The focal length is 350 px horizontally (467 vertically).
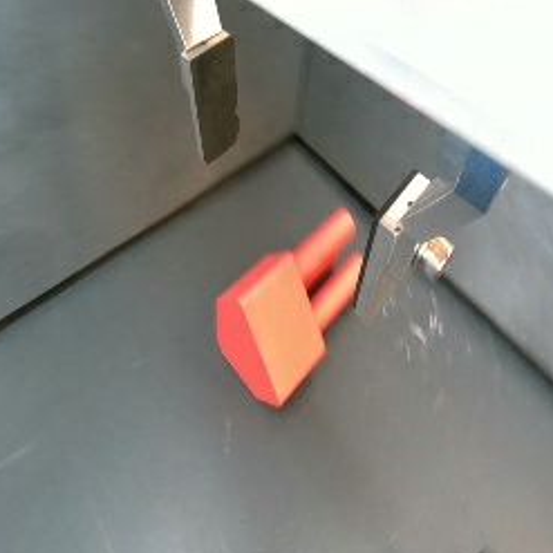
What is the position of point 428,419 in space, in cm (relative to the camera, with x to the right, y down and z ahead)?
(9.5, 6.7, 21.8)

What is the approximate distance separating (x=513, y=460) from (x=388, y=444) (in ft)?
0.25

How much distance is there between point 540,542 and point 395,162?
20.7 cm

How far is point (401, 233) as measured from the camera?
0.327 ft

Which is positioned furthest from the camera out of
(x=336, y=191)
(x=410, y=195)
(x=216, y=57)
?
(x=336, y=191)

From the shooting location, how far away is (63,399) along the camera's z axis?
208mm

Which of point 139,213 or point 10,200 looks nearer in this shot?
point 10,200

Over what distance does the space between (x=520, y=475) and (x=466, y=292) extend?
9.3 centimetres

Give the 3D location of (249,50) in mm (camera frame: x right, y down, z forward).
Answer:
(-23, -147, 302)

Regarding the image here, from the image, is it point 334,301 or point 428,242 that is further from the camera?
point 334,301

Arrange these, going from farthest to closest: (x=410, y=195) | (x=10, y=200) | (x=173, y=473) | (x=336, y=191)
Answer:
(x=336, y=191) > (x=10, y=200) > (x=173, y=473) > (x=410, y=195)

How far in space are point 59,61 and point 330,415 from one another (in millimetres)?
248

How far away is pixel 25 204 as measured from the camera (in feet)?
0.73

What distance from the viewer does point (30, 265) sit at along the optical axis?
0.23 metres

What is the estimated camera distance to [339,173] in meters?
0.31

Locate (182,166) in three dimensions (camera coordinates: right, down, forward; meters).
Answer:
(-0.075, -0.066, 0.278)

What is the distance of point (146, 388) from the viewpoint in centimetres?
21.5

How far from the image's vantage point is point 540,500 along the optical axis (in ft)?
0.66

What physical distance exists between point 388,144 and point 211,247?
158 mm

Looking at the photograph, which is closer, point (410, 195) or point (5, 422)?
point (410, 195)

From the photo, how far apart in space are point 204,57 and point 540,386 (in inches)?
10.11

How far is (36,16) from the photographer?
8.69 inches

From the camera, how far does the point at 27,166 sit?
223 millimetres
